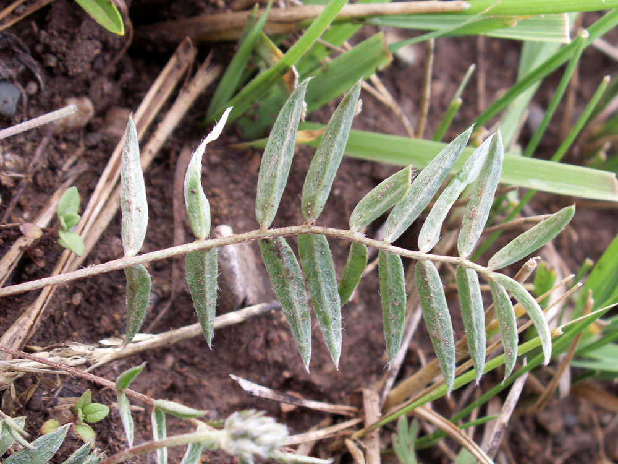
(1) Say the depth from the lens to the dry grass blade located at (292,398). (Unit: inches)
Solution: around 4.6 inches
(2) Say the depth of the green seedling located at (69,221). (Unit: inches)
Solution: around 4.0 inches
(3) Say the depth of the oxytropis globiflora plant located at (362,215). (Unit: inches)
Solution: around 3.9 inches
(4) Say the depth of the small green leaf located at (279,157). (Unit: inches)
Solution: around 3.8 inches
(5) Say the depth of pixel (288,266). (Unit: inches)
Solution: around 3.9 inches
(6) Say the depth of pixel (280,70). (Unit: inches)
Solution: around 4.5 inches
